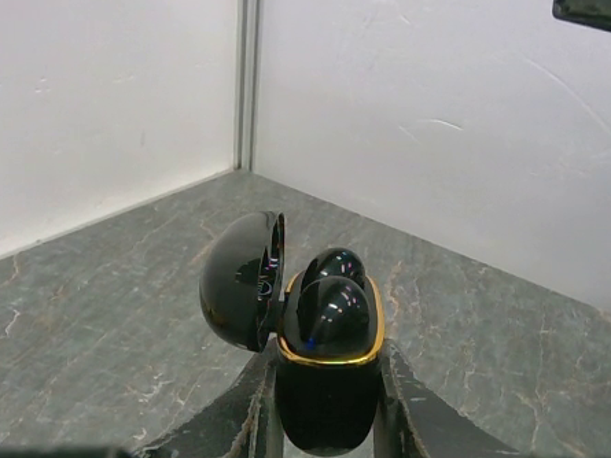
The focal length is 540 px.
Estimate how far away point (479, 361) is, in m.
0.599
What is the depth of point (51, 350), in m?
0.524
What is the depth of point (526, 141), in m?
0.728
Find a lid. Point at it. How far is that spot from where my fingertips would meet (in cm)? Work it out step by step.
Where the fingertips would meet: at (334, 353), depth ≈ 14.9 cm
Lid: at (242, 276), depth ≈ 10.6 cm
Ahead = object depth - fingertip depth = 10.6 - 14.9 = -4.3 cm
Right of the fingertips ≈ -1.8 cm
Down from the fingertips ≈ -2.1 cm
Total distance = sqrt(ahead^2 + right^2 + down^2) = sqrt((-4.3)^2 + (-1.8)^2 + (-2.1)^2) = 5.1 cm
